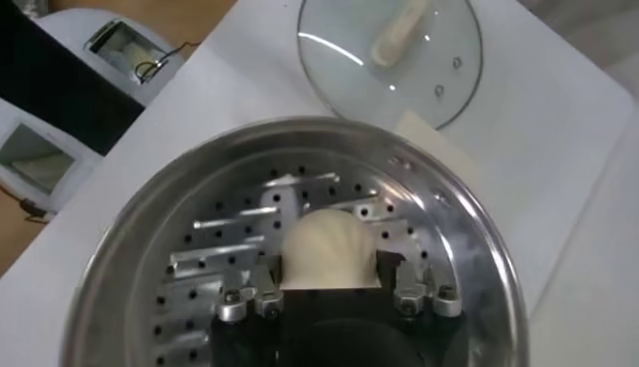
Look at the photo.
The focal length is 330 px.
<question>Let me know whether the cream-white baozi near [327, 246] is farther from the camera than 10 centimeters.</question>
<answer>Yes.</answer>
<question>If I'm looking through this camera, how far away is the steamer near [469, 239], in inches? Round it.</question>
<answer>10 inches.</answer>
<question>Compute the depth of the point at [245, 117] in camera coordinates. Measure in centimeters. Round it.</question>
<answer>44 centimeters.</answer>
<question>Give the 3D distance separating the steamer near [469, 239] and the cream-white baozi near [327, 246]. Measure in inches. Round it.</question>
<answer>5 inches.</answer>
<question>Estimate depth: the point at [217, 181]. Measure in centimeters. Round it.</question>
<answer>27 centimeters.</answer>
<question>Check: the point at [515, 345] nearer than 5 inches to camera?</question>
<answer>No.</answer>
